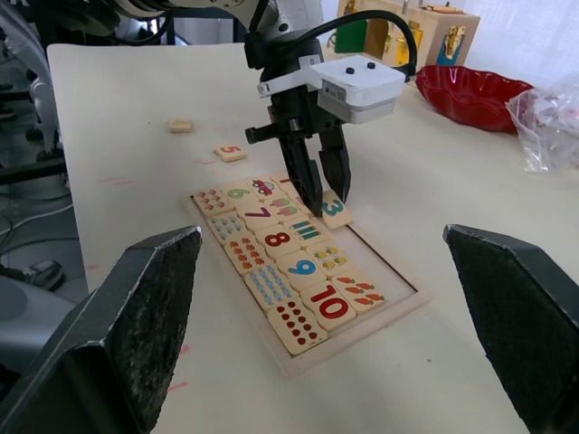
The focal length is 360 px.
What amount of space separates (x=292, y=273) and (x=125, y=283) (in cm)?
20.6

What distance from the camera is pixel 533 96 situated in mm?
504

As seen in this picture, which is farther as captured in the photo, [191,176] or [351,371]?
[191,176]

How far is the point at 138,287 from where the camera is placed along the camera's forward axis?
65 mm

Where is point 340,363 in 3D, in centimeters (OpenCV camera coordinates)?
(3.3, 9.0, 21.6)

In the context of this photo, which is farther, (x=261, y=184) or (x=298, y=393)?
(x=261, y=184)

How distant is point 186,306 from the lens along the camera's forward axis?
9.1 centimetres

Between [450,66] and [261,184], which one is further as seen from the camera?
[450,66]

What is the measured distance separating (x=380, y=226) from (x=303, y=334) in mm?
139

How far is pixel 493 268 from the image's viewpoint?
0.079 metres

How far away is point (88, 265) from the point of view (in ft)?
0.859

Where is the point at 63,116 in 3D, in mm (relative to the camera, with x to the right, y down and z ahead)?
(-289, -131, 453)

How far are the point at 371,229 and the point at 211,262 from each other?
14.4 cm

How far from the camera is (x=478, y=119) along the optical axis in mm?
514

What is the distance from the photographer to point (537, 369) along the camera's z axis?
0.065m

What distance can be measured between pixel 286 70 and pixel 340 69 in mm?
57

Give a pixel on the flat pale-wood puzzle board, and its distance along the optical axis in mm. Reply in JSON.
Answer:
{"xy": [403, 303], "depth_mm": 256}

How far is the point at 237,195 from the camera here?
338mm
